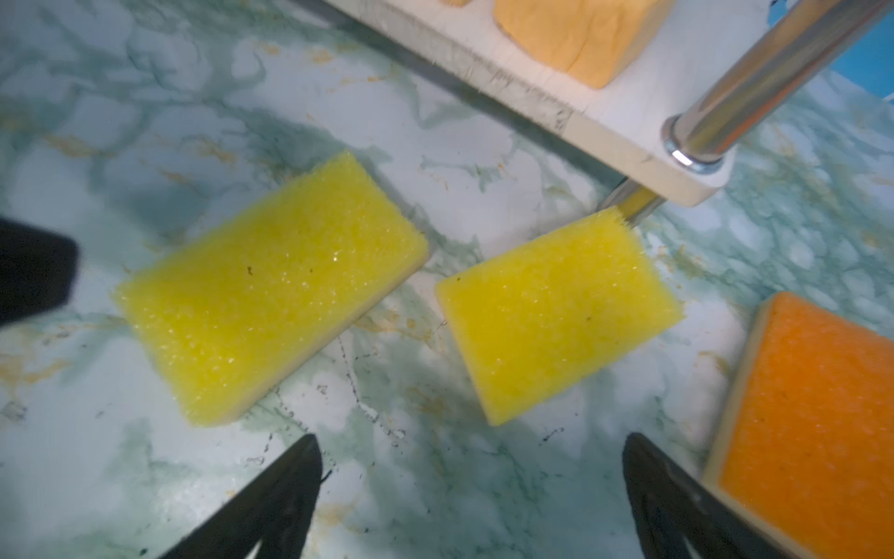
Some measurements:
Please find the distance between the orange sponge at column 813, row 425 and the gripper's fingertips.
6.8 in
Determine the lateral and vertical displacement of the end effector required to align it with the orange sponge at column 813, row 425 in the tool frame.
right by 6.4 in and down by 1.6 in
